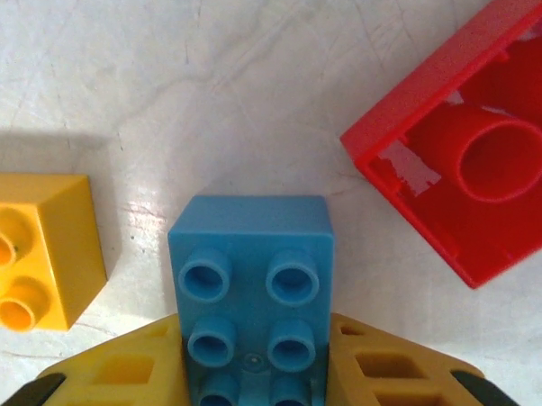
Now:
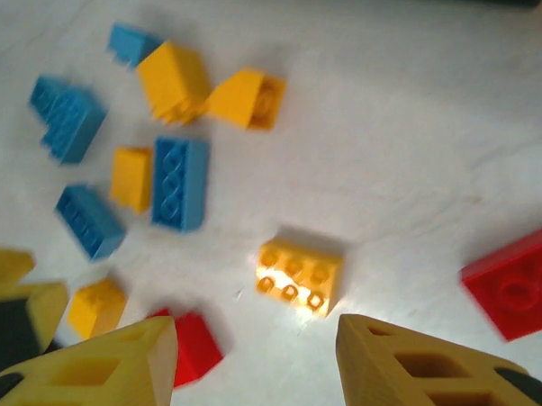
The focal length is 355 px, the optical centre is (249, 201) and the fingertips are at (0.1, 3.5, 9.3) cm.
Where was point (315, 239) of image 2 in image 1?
[9, 145]
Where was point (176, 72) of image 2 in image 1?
out of view
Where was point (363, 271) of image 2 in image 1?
[140, 191]
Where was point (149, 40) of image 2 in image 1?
out of view
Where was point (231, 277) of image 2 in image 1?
out of view
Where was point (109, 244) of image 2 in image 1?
out of view
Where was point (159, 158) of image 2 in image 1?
out of view
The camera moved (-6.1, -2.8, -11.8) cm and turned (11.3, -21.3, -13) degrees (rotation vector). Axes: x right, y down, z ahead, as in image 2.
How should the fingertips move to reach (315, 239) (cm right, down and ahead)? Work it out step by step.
Same point in image 1: (9, 145)
Lens distortion: small
Without the rotation = (9, 145) rotated by (-11.3, 21.3, 13) degrees = (178, 188)
Disparity in x = 178 - 315 = -137 px
Pixels from centre = 178 - 249 = -71 px
Depth = (focal length * move right - pixels from centre * move ahead) / disparity = (355 * (-6.1) - (-71) * (-11.8)) / (-137) = (-2165.5 - 837.8) / (-137) = -3003.3 / (-137) = 21.9 cm
Right of the camera = (x - centre x) * depth / focal length = (315 - 249) * 21.9 / 355 = 4.1 cm
Down from the camera = (y - centre y) * depth / focal length = (239 - 201) * 21.9 / 355 = 2.3 cm
From the fingertips = (right, down, depth) - fingertips = (4.1, 2.3, 21.9) - (0.1, 3.5, 9.3) = (4.0, -1.2, 12.6) cm
Between the fingers? no
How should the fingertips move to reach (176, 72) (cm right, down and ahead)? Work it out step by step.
Same point in image 1: out of view, so can't triangulate
Estimated depth ~ 21.7 cm
Right of the camera = (x - centre x) * depth / focal length = (176 - 249) * 21.7 / 355 = -4.5 cm
Down from the camera = (y - centre y) * depth / focal length = (72 - 201) * 21.7 / 355 = -7.9 cm
From the fingertips = (right, down, depth) - fingertips = (-4.5, -7.9, 21.7) - (0.1, 3.5, 9.3) = (-4.6, -11.4, 12.4) cm
Between the fingers? no
